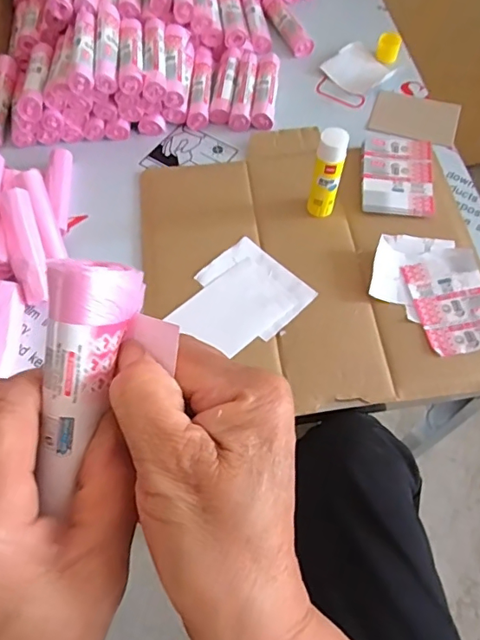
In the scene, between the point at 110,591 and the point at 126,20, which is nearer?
the point at 110,591

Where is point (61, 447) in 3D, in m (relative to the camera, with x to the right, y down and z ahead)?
(-0.062, 0.044, 0.176)

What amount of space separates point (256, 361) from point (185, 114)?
34.7 centimetres

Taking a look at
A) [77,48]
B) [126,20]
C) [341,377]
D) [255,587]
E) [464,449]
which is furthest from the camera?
[464,449]

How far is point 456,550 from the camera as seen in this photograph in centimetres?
82.8

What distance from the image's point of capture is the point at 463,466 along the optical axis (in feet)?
2.945

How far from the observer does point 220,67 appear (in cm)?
69.0

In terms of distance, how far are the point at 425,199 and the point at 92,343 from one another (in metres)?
0.507

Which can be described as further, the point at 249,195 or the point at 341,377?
the point at 249,195

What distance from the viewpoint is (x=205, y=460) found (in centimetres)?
15.6

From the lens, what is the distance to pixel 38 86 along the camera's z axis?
0.596 meters

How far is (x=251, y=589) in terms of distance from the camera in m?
0.151

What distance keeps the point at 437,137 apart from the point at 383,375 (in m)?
0.341

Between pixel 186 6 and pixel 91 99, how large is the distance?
173 mm

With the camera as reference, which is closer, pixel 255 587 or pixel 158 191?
pixel 255 587

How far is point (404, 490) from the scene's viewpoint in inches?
17.25

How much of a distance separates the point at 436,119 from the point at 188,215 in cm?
35.0

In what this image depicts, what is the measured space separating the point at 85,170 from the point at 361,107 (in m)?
0.372

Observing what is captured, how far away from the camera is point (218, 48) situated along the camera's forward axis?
0.701 meters

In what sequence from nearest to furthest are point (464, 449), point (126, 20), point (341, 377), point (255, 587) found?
point (255, 587)
point (341, 377)
point (126, 20)
point (464, 449)

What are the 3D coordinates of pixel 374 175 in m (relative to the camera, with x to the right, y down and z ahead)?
(0.159, -0.170, 0.600)

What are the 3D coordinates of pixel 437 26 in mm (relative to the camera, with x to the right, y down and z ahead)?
(346, -514, 893)

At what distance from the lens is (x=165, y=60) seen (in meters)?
0.623
